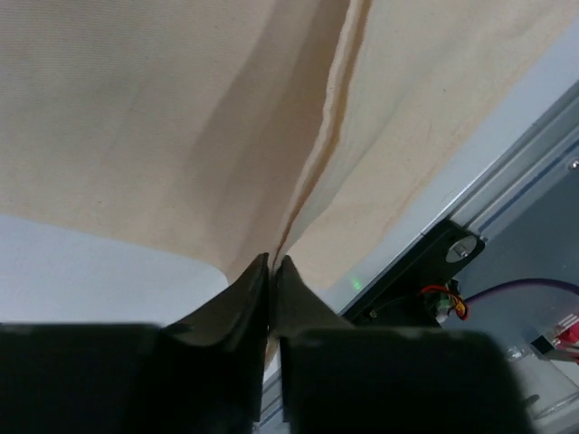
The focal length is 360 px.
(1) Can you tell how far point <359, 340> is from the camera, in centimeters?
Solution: 3
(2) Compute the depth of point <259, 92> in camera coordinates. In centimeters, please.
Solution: 15
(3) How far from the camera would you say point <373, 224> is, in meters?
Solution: 0.23
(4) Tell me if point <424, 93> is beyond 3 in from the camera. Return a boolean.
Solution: true
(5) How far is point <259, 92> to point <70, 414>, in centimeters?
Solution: 14
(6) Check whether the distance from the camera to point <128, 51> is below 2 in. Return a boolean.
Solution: false
